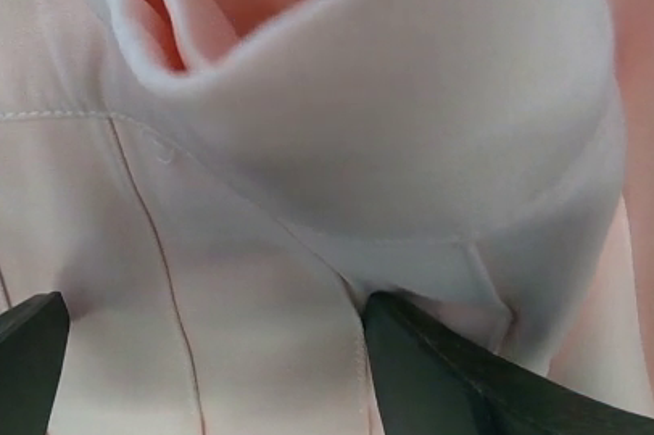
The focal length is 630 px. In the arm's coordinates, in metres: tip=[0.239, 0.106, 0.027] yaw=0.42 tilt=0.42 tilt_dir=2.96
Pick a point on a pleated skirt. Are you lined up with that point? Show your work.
Pleated skirt: pixel (250, 81)
Going straight down, the gripper lands at: (215, 304)
Error right in the picture ≈ 0.012 m
Error up in the picture ≈ 0.061 m
Picture right, in the arm's axes = (cos(yaw), sin(yaw)) = (cos(0.42), sin(0.42)) = (0.913, 0.408)
Picture up, in the arm's axes = (-sin(yaw), cos(yaw)) = (-0.408, 0.913)
Move = error right × picture right + error up × picture up = 0.012 × (0.913, 0.408) + 0.061 × (-0.408, 0.913) = (-0.014, 0.061) m
Goal = tip + move = (0.239, 0.106) + (-0.014, 0.061) = (0.225, 0.167) m
Length of the move = √((-0.014)² + 0.061²) = 0.063 m
Lined up (within 0.02 m)? 0.063 ≥ 0.02, so no
